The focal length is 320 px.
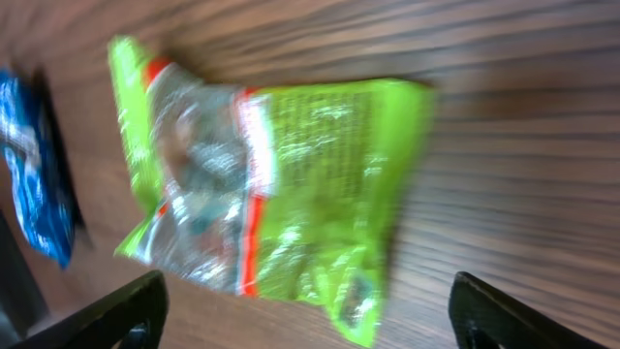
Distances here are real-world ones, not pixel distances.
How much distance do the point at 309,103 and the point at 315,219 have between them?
0.06 meters

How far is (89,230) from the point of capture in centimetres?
33.0

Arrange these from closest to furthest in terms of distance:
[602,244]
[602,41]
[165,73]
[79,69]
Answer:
[602,41] < [602,244] < [165,73] < [79,69]

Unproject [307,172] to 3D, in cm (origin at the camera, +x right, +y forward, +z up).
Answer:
(0.0, 14.9, 0.0)

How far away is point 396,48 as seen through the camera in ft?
0.44

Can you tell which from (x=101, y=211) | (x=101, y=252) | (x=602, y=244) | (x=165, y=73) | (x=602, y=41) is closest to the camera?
(x=602, y=41)

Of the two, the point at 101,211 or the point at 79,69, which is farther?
the point at 101,211

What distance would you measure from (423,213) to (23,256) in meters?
0.57

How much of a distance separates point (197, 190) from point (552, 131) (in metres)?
0.17

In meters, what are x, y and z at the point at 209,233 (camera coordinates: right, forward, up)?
(-0.056, 0.179, -0.034)

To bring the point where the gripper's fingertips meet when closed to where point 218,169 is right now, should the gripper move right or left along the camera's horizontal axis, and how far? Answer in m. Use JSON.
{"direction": "left", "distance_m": 0.047}

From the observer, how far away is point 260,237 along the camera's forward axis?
167mm

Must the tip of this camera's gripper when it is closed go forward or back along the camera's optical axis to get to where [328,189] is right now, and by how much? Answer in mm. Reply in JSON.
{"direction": "forward", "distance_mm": 56}

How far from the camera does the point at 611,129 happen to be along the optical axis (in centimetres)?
11.3

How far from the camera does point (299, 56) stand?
0.512 feet

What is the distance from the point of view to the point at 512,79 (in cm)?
12.1

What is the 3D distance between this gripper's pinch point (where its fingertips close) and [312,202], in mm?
63

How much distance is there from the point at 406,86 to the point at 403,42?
2.1cm

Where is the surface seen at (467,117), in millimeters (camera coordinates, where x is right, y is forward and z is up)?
(68, 133, 23)

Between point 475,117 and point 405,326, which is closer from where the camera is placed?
point 475,117

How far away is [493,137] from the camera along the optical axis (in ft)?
0.43

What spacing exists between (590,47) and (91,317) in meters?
0.17

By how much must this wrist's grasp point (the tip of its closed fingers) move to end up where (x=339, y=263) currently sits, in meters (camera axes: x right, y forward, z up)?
(0.017, 0.066, -0.011)

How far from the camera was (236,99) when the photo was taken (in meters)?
0.15

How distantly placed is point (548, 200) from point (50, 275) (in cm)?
57.1

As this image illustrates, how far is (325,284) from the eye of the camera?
16.5 cm

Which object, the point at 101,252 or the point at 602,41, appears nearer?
the point at 602,41
